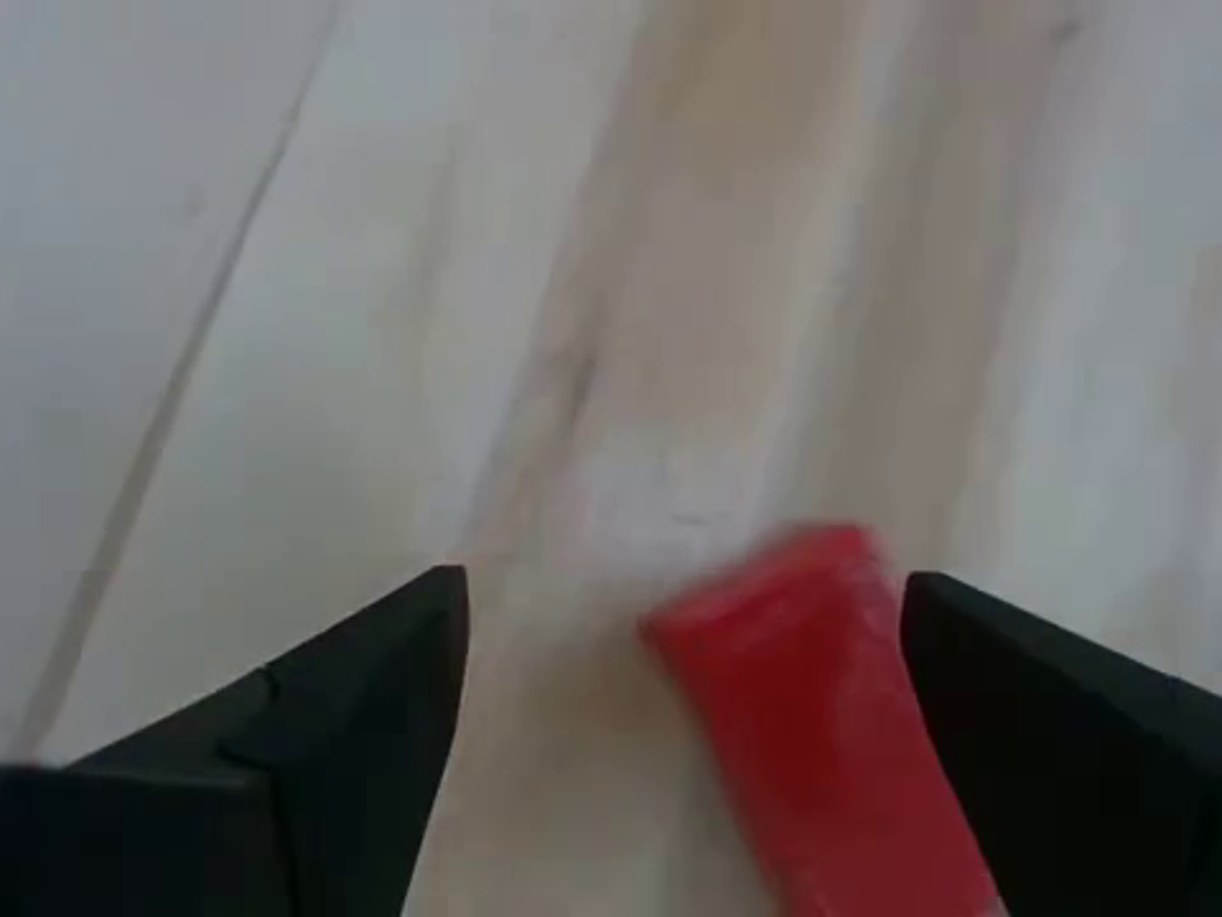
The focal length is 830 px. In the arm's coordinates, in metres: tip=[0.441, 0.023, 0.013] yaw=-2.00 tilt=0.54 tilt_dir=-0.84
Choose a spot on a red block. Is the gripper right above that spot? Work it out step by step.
Red block: pixel (777, 640)
Where the gripper would land: (644, 598)
Offset right in the image ≈ 0.019 m
Offset up in the image ≈ -0.006 m
Image right, in the arm's axes = (cos(yaw), sin(yaw)) = (cos(-2.00), sin(-2.00)) = (-0.416, -0.909)
Image up, in the arm's axes = (-sin(yaw), cos(yaw)) = (0.909, -0.416)
Move = offset right × image right + offset up × image up = 0.019 × (-0.416, -0.909) + (-0.006) × (0.909, -0.416) = (-0.013, -0.015) m
Goal = tip + move = (0.441, 0.023) + (-0.013, -0.015) = (0.428, 0.008) m
Distance to move = √((-0.013)² + (-0.015)²) = 0.01985 m
Lined up (within 0.02 m)? 0.01985 < 0.02, so yes
